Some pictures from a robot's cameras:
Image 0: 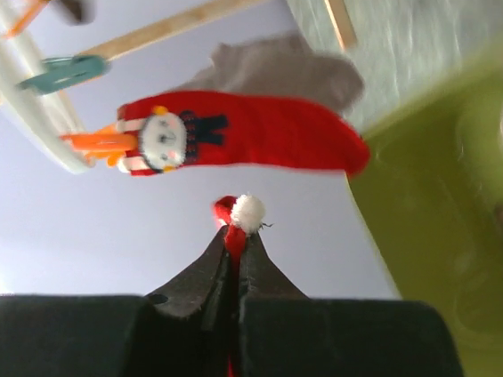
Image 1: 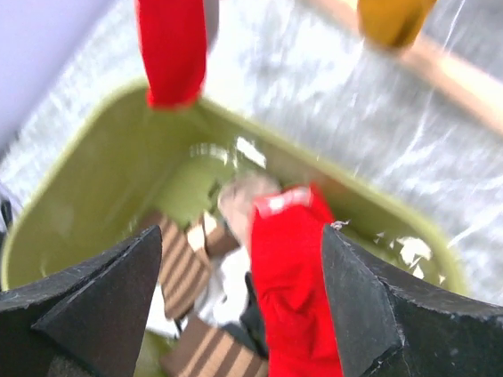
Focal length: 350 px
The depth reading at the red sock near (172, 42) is 0.29m.
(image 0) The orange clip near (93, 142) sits 0.31m from the camera.
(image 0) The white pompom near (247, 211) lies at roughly 0.13m from the camera.
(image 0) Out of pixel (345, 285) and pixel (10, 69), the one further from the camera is pixel (345, 285).
